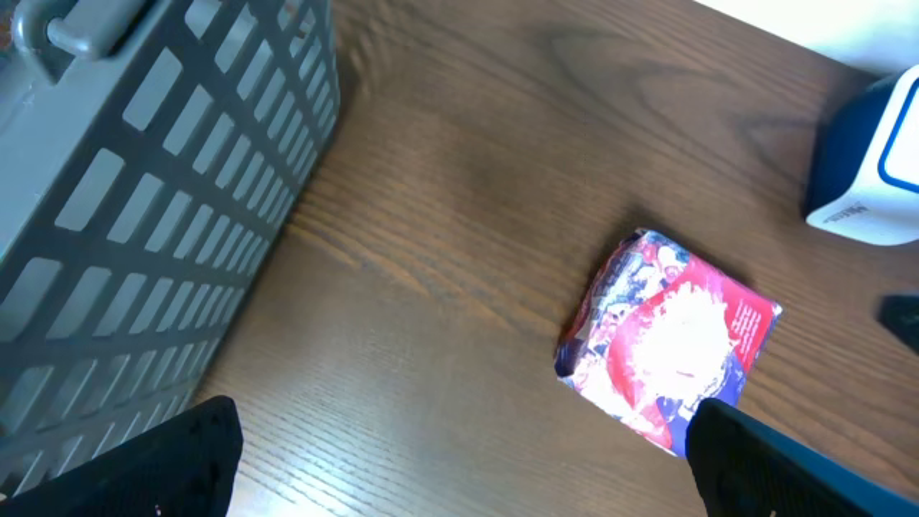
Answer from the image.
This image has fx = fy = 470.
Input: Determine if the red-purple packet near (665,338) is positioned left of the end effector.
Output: nope
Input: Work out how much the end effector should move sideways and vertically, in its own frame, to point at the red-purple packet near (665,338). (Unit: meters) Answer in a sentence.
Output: Aligning the claw with the red-purple packet near (665,338) in the gripper's own frame takes 0.141 meters right and 0.118 meters down.
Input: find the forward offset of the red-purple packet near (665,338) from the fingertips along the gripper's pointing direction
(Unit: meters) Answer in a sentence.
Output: Counting only the direction the gripper points, the red-purple packet near (665,338) is ahead of the jaw tips by 0.195 meters.
